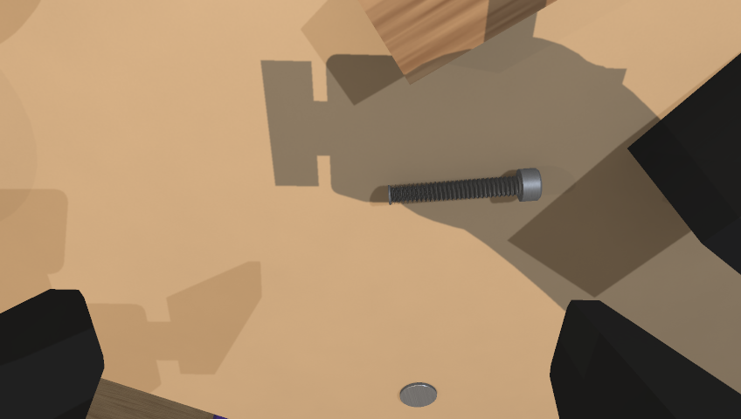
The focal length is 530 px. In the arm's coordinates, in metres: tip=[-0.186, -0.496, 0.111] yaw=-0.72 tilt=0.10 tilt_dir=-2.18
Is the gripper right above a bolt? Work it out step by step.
Bolt: at (474, 188)
Where the gripper would land: (346, 82)
Gap right in the picture ≈ 0.047 m
Gap up in the picture ≈ -0.037 m
Picture right, in the arm's axes = (cos(yaw), sin(yaw)) = (cos(-0.72), sin(-0.72)) = (0.752, -0.659)
Picture up, in the arm's axes = (-sin(yaw), cos(yaw)) = (0.659, 0.752)
Move = gap right × picture right + gap up × picture up = 0.047 × (0.752, -0.659) + (-0.037) × (0.659, 0.752) = (0.011, -0.059) m
Target = tip + move = (-0.186, -0.496) + (0.011, -0.059) = (-0.175, -0.555) m
Distance to move = √(0.011² + (-0.059)²) = 0.060 m
Lined up (within 0.02 m)? 0.060 ≥ 0.02, so no
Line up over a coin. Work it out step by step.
Coin: at (418, 394)
Where the gripper would land: (346, 82)
Gap right in the picture ≈ 0.039 m
Gap up in the picture ≈ -0.176 m
Picture right, in the arm's axes = (cos(yaw), sin(yaw)) = (cos(-0.72), sin(-0.72)) = (0.752, -0.659)
Picture up, in the arm's axes = (-sin(yaw), cos(yaw)) = (0.659, 0.752)
Move = gap right × picture right + gap up × picture up = 0.039 × (0.752, -0.659) + (-0.176) × (0.659, 0.752) = (-0.087, -0.158) m
Target = tip + move = (-0.186, -0.496) + (-0.087, -0.158) = (-0.273, -0.654) m
Distance to move = √((-0.087)² + (-0.158)²) = 0.180 m
Lined up already (within 0.02 m)? 0.180 ≥ 0.02, so no
